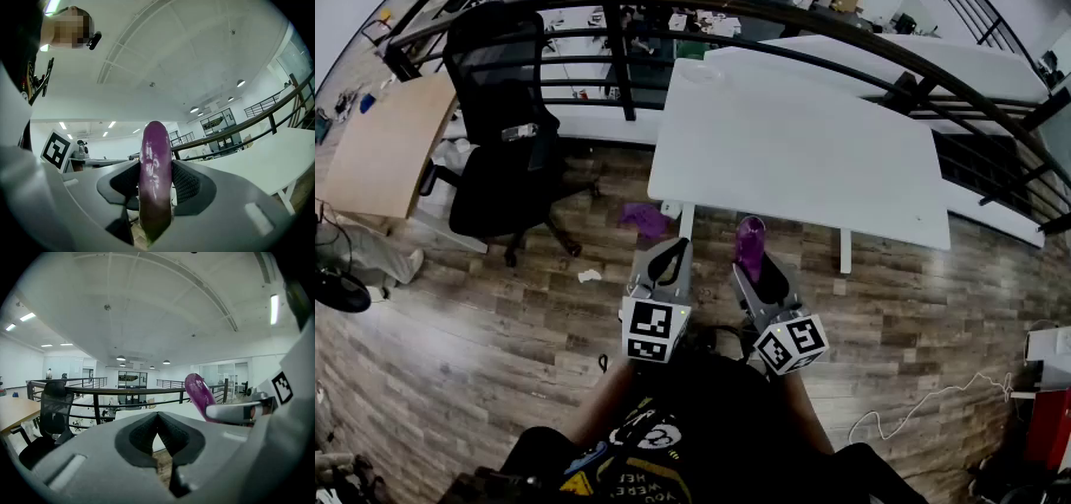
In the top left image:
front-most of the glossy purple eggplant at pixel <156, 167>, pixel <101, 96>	the glossy purple eggplant at pixel <156, 167>
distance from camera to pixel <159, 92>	330cm
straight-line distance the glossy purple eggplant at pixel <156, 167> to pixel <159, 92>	358cm
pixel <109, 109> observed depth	205cm
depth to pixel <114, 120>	213cm
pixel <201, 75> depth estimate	294cm
